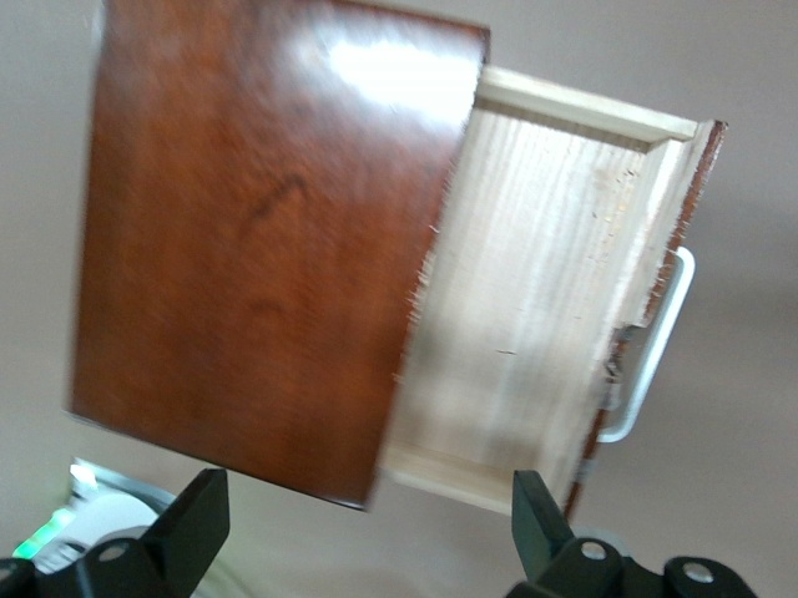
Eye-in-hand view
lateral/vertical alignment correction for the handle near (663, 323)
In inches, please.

Right: 8.3 inches; up: 1.2 inches

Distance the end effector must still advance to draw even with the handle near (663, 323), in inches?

8.2 inches

